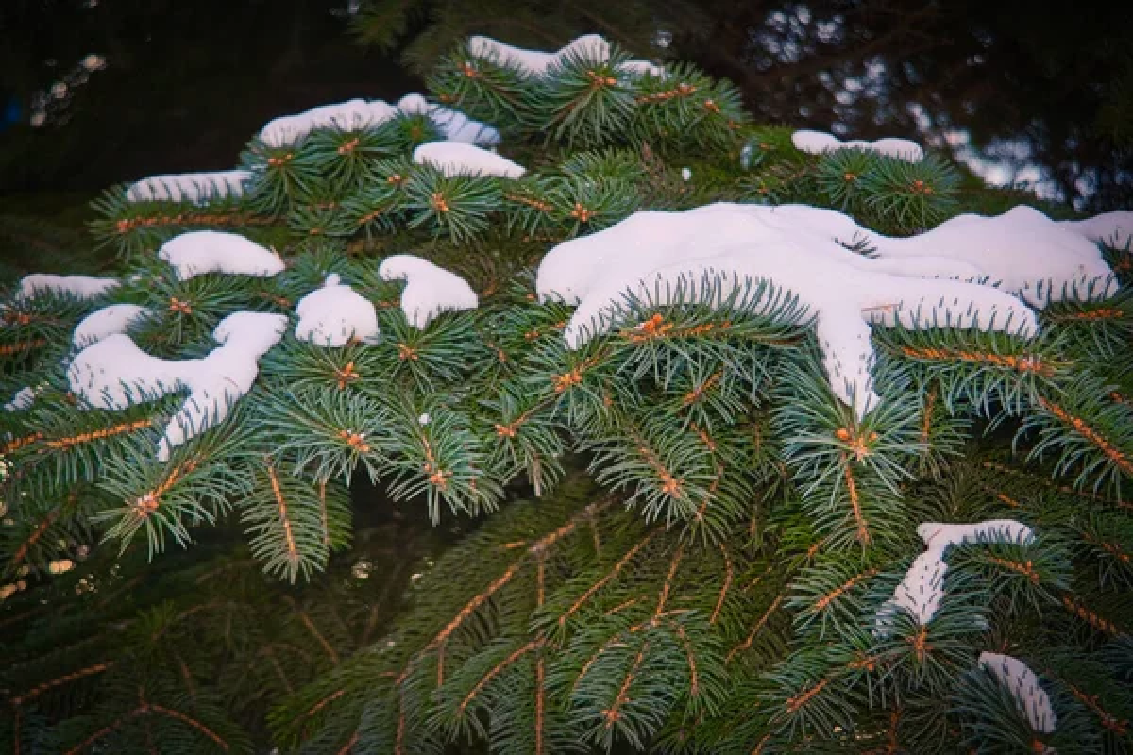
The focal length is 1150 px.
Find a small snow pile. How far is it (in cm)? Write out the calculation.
Pixel: (775, 263)
Opposite edges: (548, 255), (1031, 312)
Size in the image = sqrt((1031 - 548)^2 + (312 - 255)^2) = 486 px
Actual size ≈ 25.0 cm
Depth = focal length * actual size / size in the image = 1150 * 25.0 / 486 = 59.2 cm
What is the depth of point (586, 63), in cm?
74.9
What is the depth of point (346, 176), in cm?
77.8
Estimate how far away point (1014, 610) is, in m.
0.559
